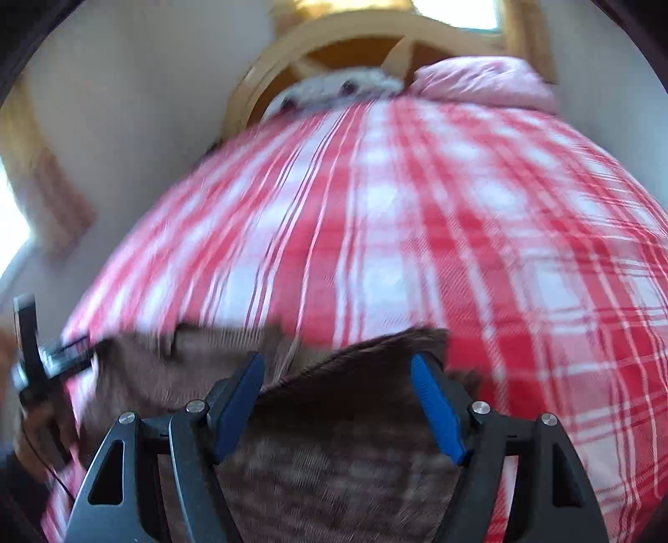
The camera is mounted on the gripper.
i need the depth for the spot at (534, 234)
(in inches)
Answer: ~8.7 inches
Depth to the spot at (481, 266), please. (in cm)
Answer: ~21.3 centimeters
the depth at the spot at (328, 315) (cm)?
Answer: ~22.3 centimeters
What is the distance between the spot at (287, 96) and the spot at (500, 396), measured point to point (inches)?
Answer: ~49.2 inches
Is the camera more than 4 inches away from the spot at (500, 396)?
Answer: Yep
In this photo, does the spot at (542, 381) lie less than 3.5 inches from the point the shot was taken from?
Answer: Nope
